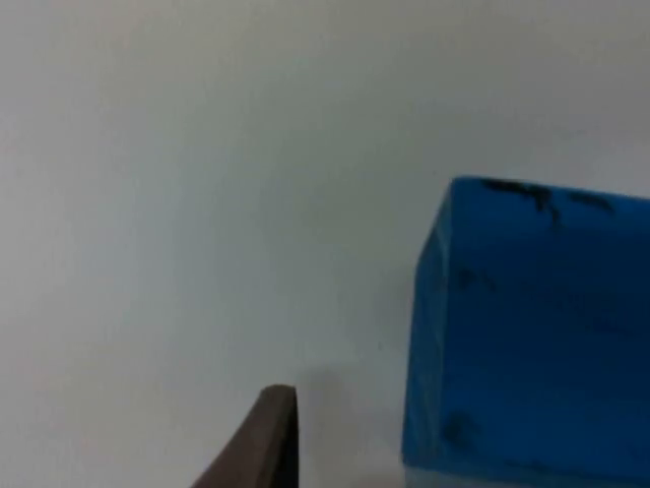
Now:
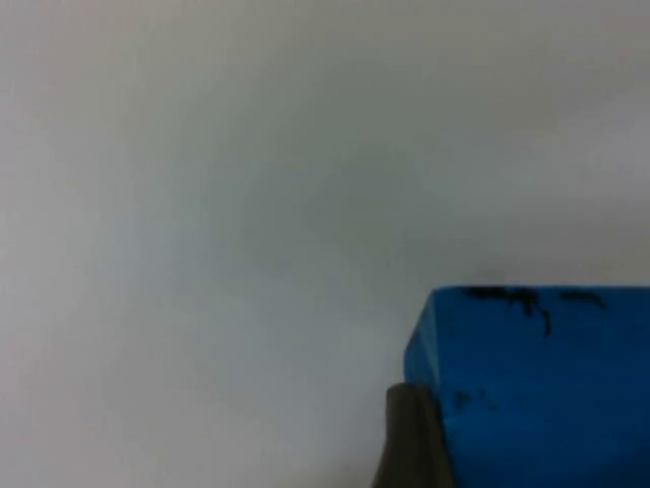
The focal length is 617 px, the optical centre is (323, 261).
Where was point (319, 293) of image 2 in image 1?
[397, 280]
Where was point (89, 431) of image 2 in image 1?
[140, 398]
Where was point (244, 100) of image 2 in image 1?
[334, 70]
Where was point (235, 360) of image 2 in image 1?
[300, 340]
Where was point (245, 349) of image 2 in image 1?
[312, 330]
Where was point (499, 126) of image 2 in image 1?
[606, 124]
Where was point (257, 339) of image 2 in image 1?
[326, 320]
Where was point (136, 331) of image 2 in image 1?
[199, 298]
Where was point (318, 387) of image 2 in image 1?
[388, 380]
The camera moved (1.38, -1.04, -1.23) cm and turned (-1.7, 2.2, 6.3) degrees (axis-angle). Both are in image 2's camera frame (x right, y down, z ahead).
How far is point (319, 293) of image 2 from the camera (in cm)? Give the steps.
In image 1: (397, 280)
Lens distortion: small
Without the rotation = (397, 280) rotated by (1.7, -2.2, -6.3) degrees = (374, 255)
Parallax in x = 374 - 319 = 55 px
Pixels from centre = 374 - 323 = 51 px
Depth = (focal length * move right - pixels from centre * move ahead) / parallax = (617 * 1.38 - 51 * (-1.23)) / 55 = (851.46 - (-62.73)) / 55 = 914.19 / 55 = 16.6 cm
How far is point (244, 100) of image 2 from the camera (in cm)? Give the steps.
In image 1: (334, 70)
Lens distortion: small
Without the rotation = (334, 70) rotated by (1.7, -2.2, -6.3) degrees = (288, 51)
Parallax in y = 51 - 100 = -49 px
Pixels from centre = 51 - 261 = -210 px
Depth = (focal length * move down - pixels from centre * move ahead) / parallax = (617 * (-1.04) - (-210) * (-1.23)) / (-49) = (-641.68 - 258.3) / (-49) = -899.98 / (-49) = 18.4 cm
